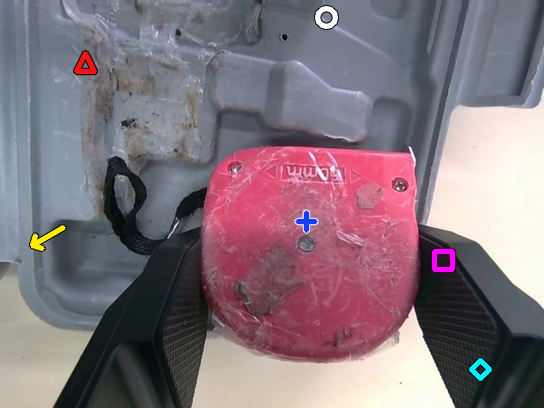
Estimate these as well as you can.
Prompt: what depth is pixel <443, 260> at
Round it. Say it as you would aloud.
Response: Eight centimetres

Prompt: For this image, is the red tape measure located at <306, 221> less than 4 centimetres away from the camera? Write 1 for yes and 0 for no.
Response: 0

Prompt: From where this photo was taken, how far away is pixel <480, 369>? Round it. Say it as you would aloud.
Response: Seven centimetres

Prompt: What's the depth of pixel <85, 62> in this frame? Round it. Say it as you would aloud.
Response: Nine centimetres

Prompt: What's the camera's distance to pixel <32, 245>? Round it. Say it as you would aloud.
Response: Nine centimetres

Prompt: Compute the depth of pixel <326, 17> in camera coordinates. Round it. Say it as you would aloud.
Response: Ten centimetres

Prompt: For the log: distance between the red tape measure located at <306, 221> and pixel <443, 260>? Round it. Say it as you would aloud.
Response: Three centimetres

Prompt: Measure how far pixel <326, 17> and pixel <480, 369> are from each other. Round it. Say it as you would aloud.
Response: Ten centimetres

